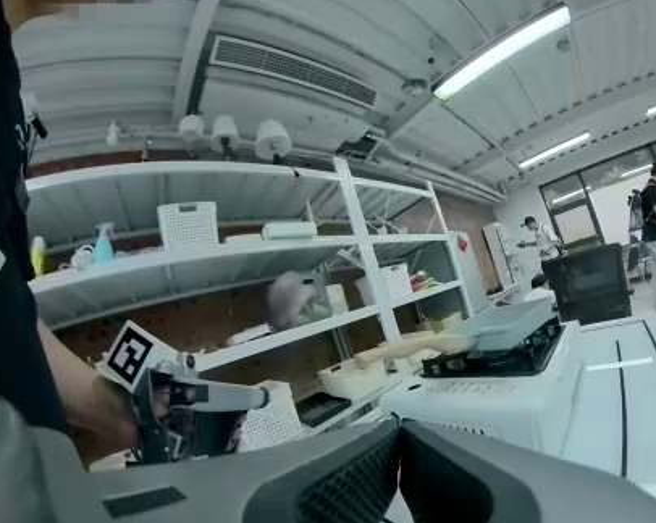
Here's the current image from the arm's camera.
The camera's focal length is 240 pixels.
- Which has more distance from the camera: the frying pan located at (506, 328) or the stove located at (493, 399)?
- The frying pan
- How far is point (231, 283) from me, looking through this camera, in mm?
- 1593 mm
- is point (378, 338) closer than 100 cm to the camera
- No
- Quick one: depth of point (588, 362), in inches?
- 9.9 in
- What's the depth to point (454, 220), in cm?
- 361.9 cm
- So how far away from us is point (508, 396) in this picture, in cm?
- 18.5 cm
